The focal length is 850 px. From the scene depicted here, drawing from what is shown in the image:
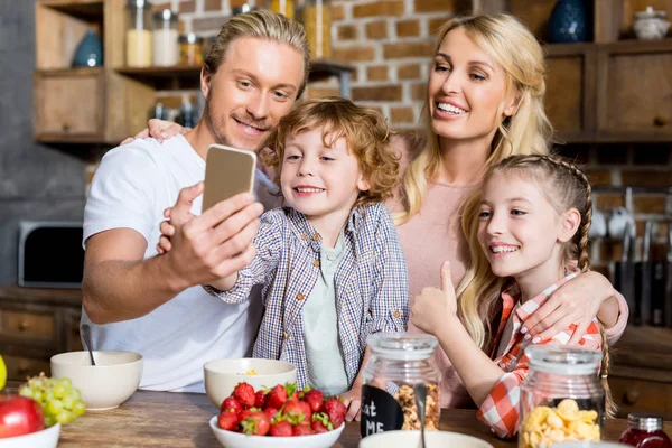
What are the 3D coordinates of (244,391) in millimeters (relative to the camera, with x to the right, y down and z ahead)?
(-139, 254, 1287)

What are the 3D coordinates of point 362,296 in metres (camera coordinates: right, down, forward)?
(0.06, 0.16, 1.90)

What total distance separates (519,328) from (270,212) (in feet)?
2.04

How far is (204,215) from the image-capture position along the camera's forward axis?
4.24 feet

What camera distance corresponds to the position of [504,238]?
1.69 meters

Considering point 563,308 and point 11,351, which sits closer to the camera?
point 563,308

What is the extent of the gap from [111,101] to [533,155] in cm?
245

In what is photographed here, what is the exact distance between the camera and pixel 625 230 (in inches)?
119

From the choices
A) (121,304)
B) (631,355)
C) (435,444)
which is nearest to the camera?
(435,444)

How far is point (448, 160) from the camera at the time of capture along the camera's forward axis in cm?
211

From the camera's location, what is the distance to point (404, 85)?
11.3ft

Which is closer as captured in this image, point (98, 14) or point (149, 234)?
point (149, 234)

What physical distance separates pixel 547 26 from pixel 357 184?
1602mm

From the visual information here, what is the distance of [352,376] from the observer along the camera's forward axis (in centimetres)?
184

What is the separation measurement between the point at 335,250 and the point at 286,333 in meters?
0.22

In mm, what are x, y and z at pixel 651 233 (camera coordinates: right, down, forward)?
(1146, 35, 3082)

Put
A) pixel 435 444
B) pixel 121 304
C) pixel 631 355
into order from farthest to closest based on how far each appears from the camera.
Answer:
pixel 631 355 → pixel 121 304 → pixel 435 444

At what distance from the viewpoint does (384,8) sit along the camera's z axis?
347cm

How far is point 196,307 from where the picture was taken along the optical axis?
1.95 m

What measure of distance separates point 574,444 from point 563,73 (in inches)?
82.3

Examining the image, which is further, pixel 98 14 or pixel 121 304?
pixel 98 14

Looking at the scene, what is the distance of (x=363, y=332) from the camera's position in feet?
6.17

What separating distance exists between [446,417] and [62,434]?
0.66 meters
